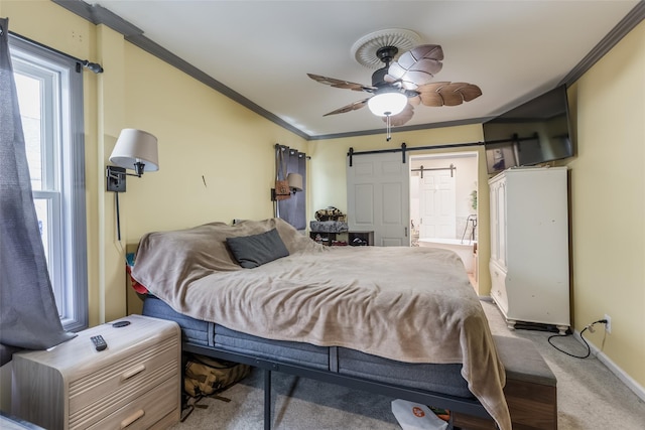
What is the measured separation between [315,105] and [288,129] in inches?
37.4

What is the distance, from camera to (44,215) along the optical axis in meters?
1.68

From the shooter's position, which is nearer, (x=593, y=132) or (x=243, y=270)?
(x=243, y=270)

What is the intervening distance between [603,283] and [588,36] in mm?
1980

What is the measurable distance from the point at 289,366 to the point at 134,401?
0.80 metres

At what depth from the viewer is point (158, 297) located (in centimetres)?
187

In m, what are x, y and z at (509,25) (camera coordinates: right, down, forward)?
(1.32, -1.34, 2.03)

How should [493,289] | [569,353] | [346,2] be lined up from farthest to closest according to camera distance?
[493,289] > [569,353] > [346,2]

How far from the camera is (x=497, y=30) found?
209 cm

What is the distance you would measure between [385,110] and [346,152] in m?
2.67

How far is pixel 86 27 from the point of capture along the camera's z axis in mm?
1854

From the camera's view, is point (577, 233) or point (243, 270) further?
point (577, 233)

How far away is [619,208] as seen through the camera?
7.19 ft

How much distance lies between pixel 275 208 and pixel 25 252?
2.68m

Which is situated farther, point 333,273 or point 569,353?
point 569,353

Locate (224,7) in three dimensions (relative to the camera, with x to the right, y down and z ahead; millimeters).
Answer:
(-627, -1324, 1833)

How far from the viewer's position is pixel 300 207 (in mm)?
4566

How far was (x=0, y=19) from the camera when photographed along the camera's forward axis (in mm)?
1362

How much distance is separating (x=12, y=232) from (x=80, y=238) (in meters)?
0.43

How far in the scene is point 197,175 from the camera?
2.69 metres

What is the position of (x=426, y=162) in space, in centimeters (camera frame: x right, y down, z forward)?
(234, -118, 646)

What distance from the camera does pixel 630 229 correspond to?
2.06 metres

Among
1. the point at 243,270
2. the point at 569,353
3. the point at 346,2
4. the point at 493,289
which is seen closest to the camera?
the point at 346,2
